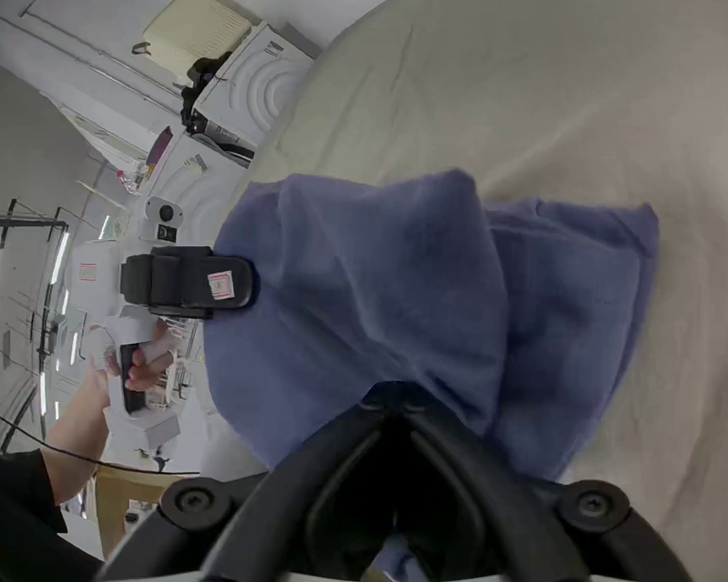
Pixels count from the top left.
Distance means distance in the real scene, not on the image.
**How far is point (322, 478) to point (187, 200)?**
about 118.0cm

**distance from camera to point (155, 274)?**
about 17.9cm

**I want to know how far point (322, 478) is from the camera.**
about 6.1cm

